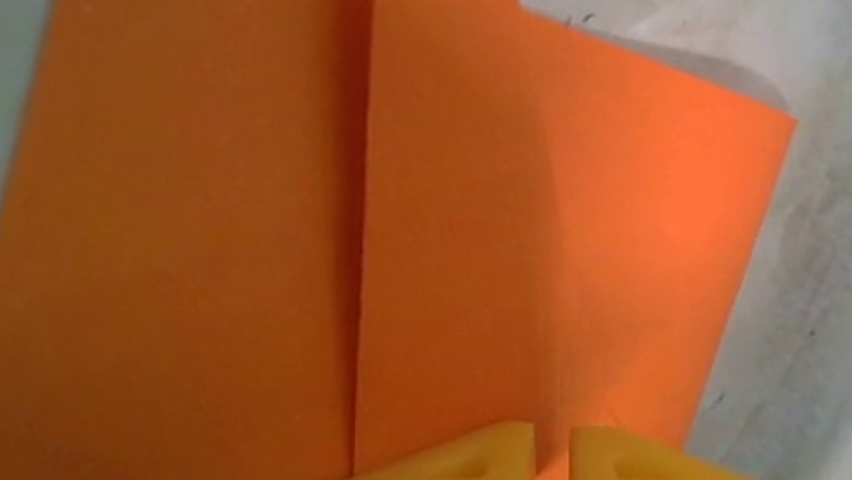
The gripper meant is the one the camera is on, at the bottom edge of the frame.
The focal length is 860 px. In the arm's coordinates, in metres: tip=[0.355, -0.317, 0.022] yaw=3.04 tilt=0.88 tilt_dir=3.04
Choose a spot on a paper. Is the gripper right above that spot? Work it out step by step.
Paper: at (212, 256)
Going straight down, the gripper lands at: (522, 445)
Gap right in the image ≈ -0.030 m
Gap up in the image ≈ 0.039 m
Image right, in the arm's axes = (cos(yaw), sin(yaw)) = (cos(3.04), sin(3.04)) = (-0.995, 0.101)
Image up, in the arm's axes = (-sin(yaw), cos(yaw)) = (-0.101, -0.995)
Move = gap right * image right + gap up * image up = -0.030 * (-0.995, 0.101) + 0.039 * (-0.101, -0.995) = (0.026, -0.042) m
New position = tip + move = (0.355, -0.317) + (0.026, -0.042) = (0.381, -0.359) m
Distance to move = sqrt(0.026^2 + (-0.042)^2) = 0.049 m
Lined up (within 0.02 m)? 0.049 >= 0.02, so no
